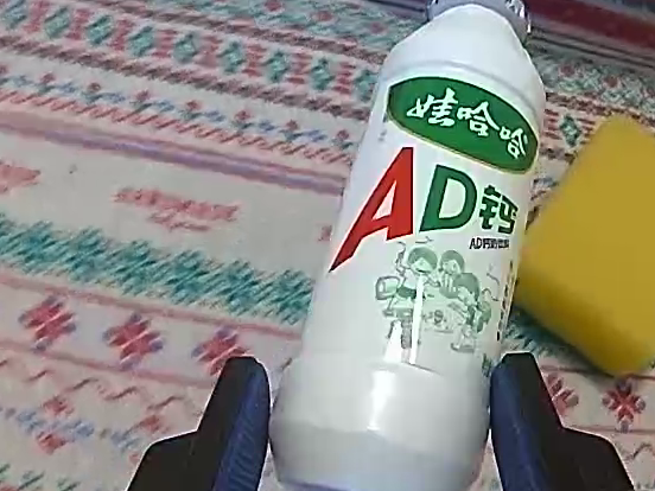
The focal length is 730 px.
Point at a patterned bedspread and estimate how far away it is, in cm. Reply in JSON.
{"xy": [26, 246], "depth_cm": 22.0}
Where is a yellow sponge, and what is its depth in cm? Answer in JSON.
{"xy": [614, 255], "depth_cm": 24.3}
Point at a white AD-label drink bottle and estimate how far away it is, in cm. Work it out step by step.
Pixel: (418, 268)
Endpoints: (332, 232), (517, 268)
Size in pixels = √((517 - 332)² + (268 - 232)²) = 188 px
Real size ≈ 3.2 cm
Distance from the camera = focal length × real size / size in pixels = 730 × 3.2 / 188 = 12.4 cm
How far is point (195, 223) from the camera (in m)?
0.240
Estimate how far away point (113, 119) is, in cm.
25.1
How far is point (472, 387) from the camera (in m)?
0.110
